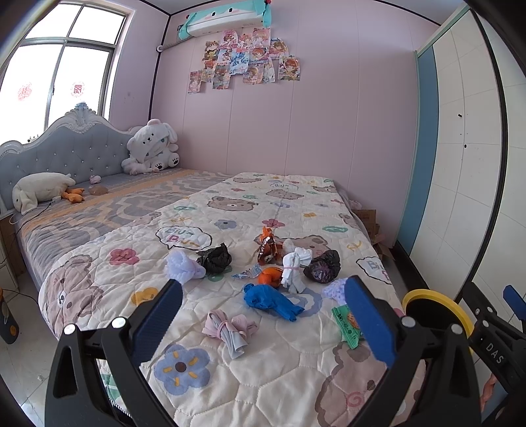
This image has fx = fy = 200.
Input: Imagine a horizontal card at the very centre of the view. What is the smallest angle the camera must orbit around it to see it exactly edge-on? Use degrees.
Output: about 17 deg
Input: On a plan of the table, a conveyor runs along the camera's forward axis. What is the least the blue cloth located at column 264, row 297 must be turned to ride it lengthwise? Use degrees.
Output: about 71 deg
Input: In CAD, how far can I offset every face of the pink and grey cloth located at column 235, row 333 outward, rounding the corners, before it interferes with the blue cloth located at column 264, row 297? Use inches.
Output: about 1 in
